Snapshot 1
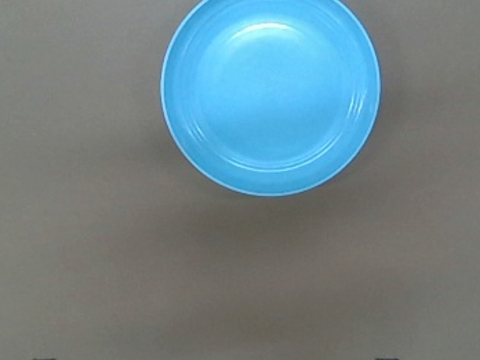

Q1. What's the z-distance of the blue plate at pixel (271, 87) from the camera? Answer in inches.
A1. 19.6 inches

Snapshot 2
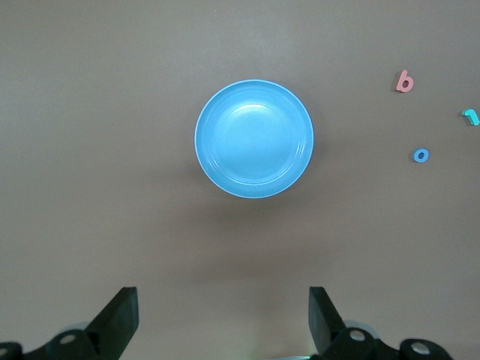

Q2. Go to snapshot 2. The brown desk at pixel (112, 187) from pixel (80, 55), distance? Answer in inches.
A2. 9.0 inches

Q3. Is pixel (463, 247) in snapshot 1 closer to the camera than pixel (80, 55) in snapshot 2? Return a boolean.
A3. false

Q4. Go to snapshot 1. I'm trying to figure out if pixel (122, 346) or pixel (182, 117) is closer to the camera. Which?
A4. pixel (182, 117)

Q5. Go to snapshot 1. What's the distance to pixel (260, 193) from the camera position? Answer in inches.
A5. 20.0 inches

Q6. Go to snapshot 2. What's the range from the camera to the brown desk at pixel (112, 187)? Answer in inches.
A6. 20.9 inches

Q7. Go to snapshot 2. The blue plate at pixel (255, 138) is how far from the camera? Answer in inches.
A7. 19.7 inches

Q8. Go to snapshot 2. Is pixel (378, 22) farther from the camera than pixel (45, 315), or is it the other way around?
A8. pixel (45, 315)

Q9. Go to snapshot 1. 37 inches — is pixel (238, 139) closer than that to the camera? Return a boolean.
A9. true

